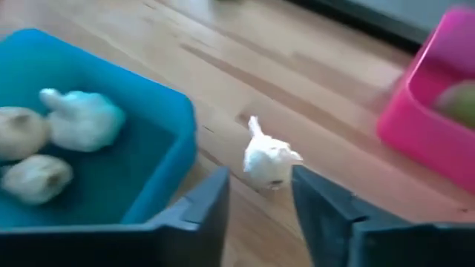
what's the in-plane offset to the bumpy green oval fruit at (456,102) from the tool tip's line
a. right by 17 centimetres, up by 1 centimetre
b. left by 17 centimetres, up by 1 centimetre
Answer: a
Tell me the distance from the viewpoint to the teal basket at (129,175).
a. 22 centimetres
b. 40 centimetres
Answer: a
To line the hand up with the teal basket at (129,175), how far left or right, and how far up or down?
a. right by 11 centimetres, down by 6 centimetres
b. right by 11 centimetres, up by 6 centimetres
c. left by 11 centimetres, down by 6 centimetres
d. left by 11 centimetres, up by 6 centimetres
Answer: c
by how far is the whitish garlic bulb at (35,180) above or below the gripper axis in the wrist cam image
a. down by 4 centimetres
b. up by 4 centimetres
Answer: a
What forward distance along the gripper's axis separates the fingertips from the bumpy green oval fruit at (456,102)?
a. 10 centimetres
b. 21 centimetres
Answer: a
Quick check: fingertips to the whitish garlic bulb at (35,180), along the approach axis, how far?
a. 6 centimetres
b. 4 centimetres
Answer: a
